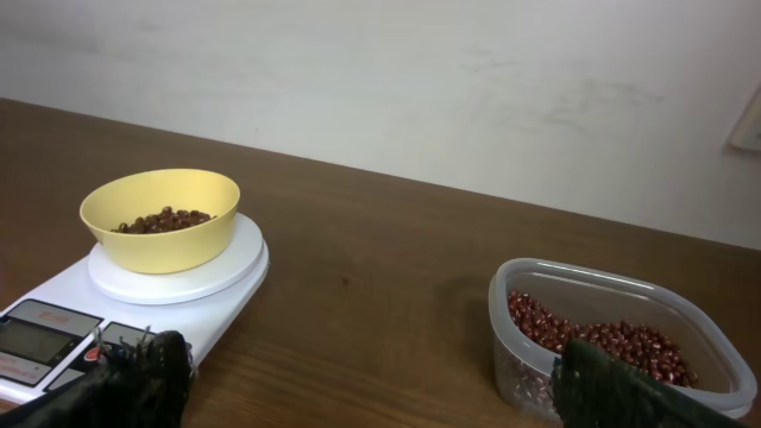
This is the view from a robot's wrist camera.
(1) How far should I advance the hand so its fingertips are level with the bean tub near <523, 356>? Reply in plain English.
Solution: Looks like 4.3 inches.
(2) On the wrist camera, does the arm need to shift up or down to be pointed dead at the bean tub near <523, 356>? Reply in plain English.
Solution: Down.
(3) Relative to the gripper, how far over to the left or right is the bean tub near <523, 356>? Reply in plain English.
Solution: Should be 3.6 inches right.
